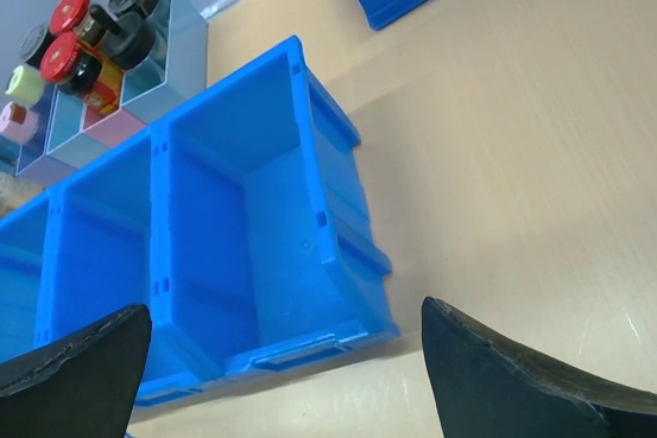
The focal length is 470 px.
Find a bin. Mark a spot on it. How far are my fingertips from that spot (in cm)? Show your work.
Where the fingertips would meet: at (284, 312), depth ≈ 14.9 cm
Bin: at (239, 235), depth ≈ 46.3 cm
Ahead = object depth − fingertip depth = 46.3 − 14.9 = 31.4 cm
Right of the fingertips ≈ -5.5 cm
Down from the fingertips ≈ -3.5 cm
Straight-line distance = √(ahead² + right² + down²) = √(31.4² + (-5.5)² + (-3.5)²) = 32.1 cm
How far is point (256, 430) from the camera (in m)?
0.406
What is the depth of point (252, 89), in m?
0.402
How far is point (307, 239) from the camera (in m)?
0.438
